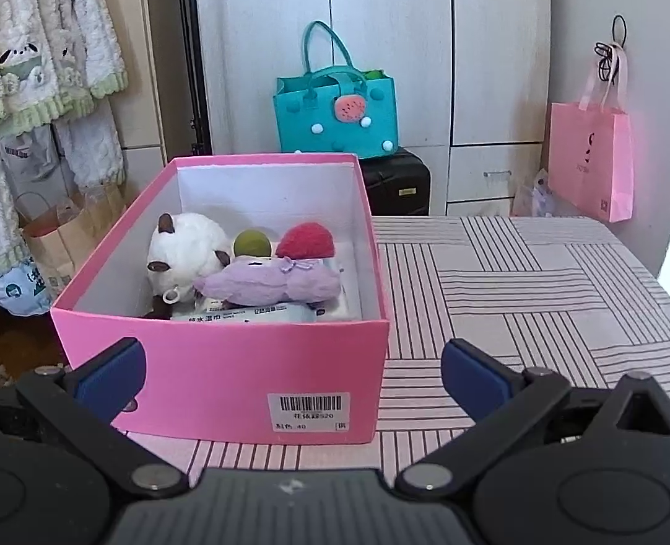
The distance between the lens and the spot at pixel <99, 34> is 0.966 m.
Of the spot at pixel <114, 219> and the spot at pixel <509, 439>, nearest the camera position is the spot at pixel <509, 439>.
From the lens, the spot at pixel <535, 157> is about 1.391 m away.
The nearer to the camera, of the spot at pixel <54, 17> and the spot at pixel <550, 79>, is the spot at pixel <54, 17>.
Seen from the camera, the spot at pixel <284, 101> lies at a depth of 1.007 m.
The segment joining the spot at pixel <99, 34> and the spot at pixel <54, 17> has a length of 0.151 m.
The Euclidean distance from the spot at pixel <114, 219> to the spot at pixel <284, 101> measures 0.596 m.
